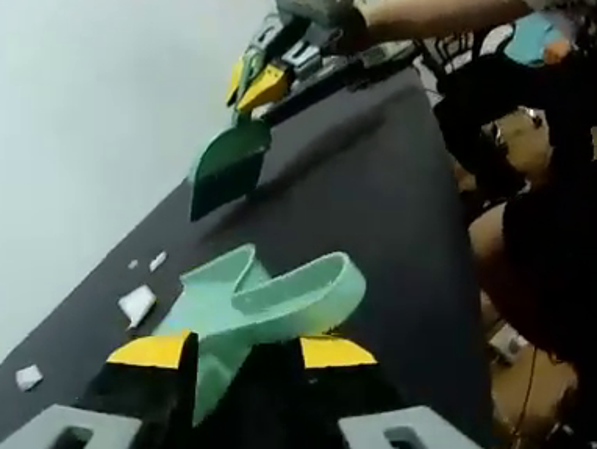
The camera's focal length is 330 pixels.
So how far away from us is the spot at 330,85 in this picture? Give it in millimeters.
~1198 millimeters
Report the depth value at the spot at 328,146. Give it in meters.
~0.405 meters
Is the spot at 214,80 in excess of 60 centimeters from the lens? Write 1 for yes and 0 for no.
1
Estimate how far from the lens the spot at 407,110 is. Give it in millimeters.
~357 millimeters
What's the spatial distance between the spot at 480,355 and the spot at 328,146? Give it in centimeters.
~34.1 centimeters
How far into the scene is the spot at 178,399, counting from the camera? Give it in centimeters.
~7.4 centimeters
